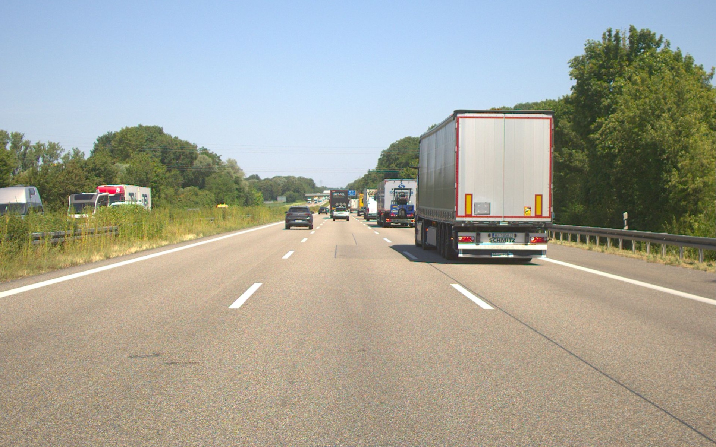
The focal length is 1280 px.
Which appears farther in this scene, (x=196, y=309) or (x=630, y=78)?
(x=630, y=78)

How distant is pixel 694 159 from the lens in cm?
4736

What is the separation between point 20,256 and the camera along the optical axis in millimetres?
28757

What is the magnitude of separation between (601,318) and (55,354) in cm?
793

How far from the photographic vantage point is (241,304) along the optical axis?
62.8 ft

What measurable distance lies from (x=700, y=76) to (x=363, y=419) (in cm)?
4635

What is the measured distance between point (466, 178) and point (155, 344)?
1901 cm

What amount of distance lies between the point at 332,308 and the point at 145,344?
528 cm

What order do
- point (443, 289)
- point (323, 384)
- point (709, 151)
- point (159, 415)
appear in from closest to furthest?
point (159, 415)
point (323, 384)
point (443, 289)
point (709, 151)

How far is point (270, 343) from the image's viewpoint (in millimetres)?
13873

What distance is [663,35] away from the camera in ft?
199

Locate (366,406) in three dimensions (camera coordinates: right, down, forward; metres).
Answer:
(0.08, 1.43, 9.78)

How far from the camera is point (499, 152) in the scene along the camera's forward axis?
3199 cm

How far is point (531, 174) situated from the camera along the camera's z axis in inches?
1260

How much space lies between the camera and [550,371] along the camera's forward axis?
1178 centimetres

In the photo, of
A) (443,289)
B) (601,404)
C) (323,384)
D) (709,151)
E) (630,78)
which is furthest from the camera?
(630,78)

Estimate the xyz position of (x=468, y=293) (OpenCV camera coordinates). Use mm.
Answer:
(1929, 1263, 21883)

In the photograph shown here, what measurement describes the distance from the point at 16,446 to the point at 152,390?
2424 mm

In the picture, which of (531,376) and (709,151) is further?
(709,151)

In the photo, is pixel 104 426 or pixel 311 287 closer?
pixel 104 426

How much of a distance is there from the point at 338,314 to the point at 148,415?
8.61m

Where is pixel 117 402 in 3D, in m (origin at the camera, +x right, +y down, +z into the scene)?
(-1.83, 1.40, 9.81)

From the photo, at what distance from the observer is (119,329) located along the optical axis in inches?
604
